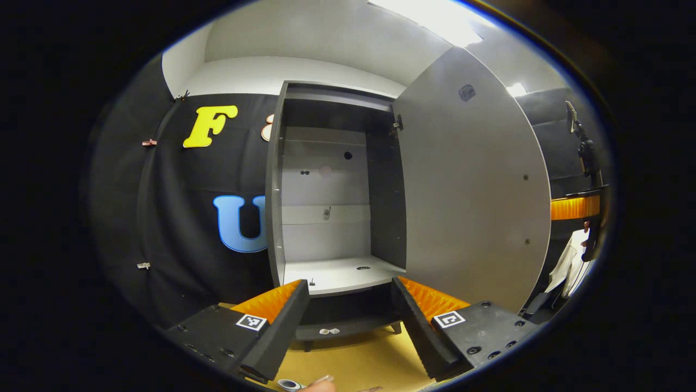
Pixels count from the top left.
pixel (253, 112) or the grey cabinet near (331, 218) in front: the grey cabinet near (331, 218)
range to pixel (410, 216): 44.9 cm
pixel (225, 201) distance from lens: 68.0 cm
nearest pick (pixel (247, 148), pixel (467, 110)): pixel (467, 110)
pixel (412, 171) camera depth: 44.1 cm
depth to pixel (280, 311): 8.6 cm
